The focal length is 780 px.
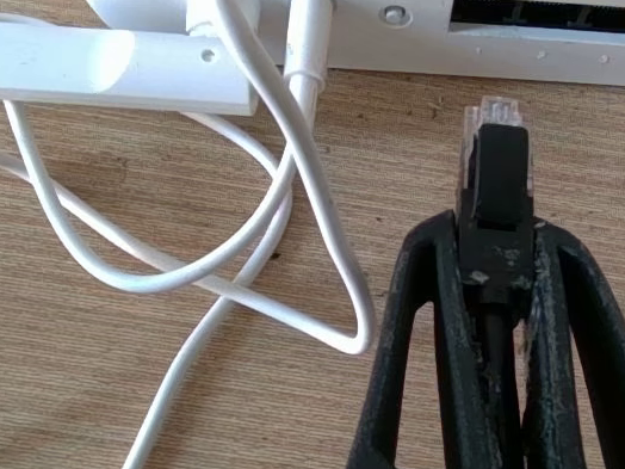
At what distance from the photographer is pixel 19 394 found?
150mm

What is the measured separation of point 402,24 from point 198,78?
4.3cm

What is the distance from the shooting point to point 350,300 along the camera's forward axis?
0.154 metres

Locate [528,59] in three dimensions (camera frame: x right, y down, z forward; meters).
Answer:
(0.047, -0.038, 0.164)

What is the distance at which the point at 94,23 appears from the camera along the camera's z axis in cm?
18.5

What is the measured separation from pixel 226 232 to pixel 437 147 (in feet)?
0.158

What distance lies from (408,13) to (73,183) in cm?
7.7

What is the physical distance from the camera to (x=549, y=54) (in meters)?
0.161

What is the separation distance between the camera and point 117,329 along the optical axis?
15.4 centimetres

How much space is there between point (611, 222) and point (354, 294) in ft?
0.190

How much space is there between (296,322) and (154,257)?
31 millimetres

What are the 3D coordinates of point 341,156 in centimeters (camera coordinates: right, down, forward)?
(0.7, -1.6, 16.7)

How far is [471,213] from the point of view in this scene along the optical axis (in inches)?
4.70

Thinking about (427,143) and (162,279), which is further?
(427,143)

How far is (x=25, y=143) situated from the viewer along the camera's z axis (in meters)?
0.162

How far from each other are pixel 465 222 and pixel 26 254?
0.298 feet

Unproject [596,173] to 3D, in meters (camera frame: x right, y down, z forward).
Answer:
(0.061, -0.013, 0.161)

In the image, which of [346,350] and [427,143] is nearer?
[346,350]

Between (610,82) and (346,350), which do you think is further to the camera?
(610,82)

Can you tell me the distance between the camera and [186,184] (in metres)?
0.166

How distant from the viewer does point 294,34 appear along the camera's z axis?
149 millimetres
